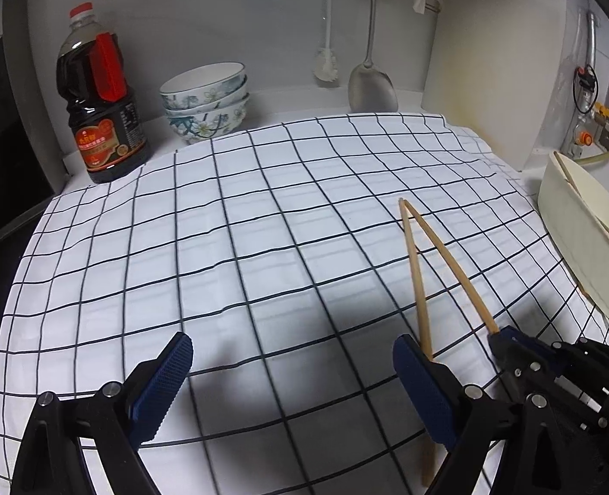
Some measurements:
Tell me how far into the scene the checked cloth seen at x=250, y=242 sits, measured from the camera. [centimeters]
20.8 centimeters.
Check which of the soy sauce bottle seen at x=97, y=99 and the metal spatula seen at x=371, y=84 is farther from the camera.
The metal spatula.
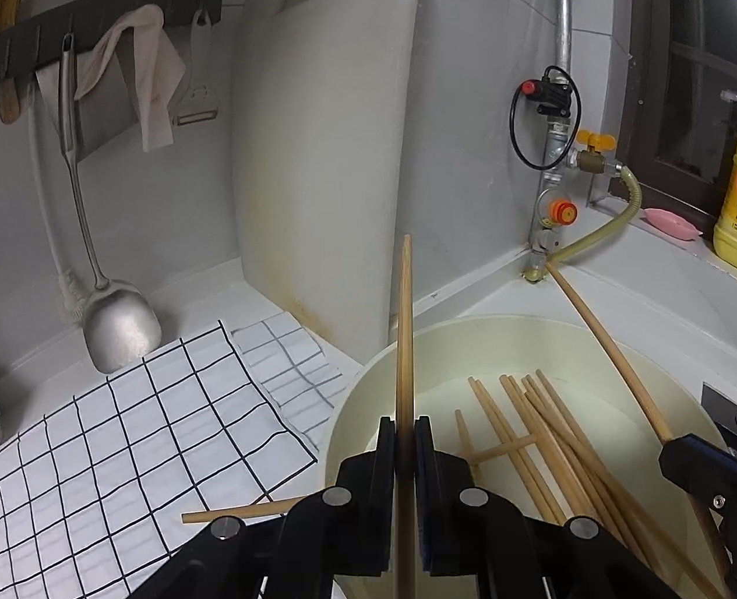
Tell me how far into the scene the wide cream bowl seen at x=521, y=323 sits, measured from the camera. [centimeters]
28.9 centimeters.
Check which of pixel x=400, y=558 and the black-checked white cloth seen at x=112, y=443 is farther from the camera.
The black-checked white cloth seen at x=112, y=443.
